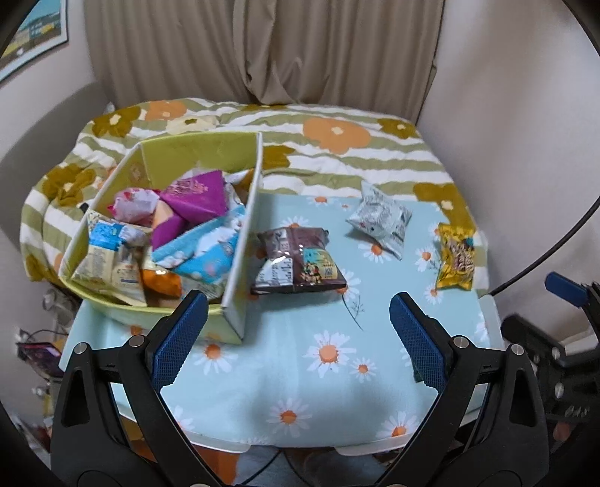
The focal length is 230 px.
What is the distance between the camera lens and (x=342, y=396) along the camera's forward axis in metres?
0.229

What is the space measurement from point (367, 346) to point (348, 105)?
56.20 inches

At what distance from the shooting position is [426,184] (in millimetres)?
775

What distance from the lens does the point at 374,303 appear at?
12.41 inches

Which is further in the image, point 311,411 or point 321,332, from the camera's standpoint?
point 321,332

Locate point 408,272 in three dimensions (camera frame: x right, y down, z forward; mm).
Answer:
(179, 71, 349)

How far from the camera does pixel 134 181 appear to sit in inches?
13.85

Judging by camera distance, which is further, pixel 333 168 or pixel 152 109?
pixel 152 109

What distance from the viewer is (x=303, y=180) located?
76.2cm

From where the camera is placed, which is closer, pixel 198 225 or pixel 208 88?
pixel 198 225

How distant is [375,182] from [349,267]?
52.3 centimetres

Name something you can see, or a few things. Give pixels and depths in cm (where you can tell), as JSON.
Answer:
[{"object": "green cardboard box", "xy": [240, 258]}, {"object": "brown snack bag", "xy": [300, 262], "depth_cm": 27.3}, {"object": "yellow bag", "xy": [455, 258], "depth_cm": 31.7}, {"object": "white printed bag", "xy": [380, 219], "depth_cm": 35.0}, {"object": "table", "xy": [263, 390], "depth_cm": 23.0}]

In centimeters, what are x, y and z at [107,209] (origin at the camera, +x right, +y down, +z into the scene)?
(-31.7, -3.4, 28.0)

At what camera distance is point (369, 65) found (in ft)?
3.489

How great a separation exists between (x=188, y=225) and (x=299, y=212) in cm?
22.4

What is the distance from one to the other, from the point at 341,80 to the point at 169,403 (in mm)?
1529

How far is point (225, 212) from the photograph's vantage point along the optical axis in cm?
23.8

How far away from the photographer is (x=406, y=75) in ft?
3.497
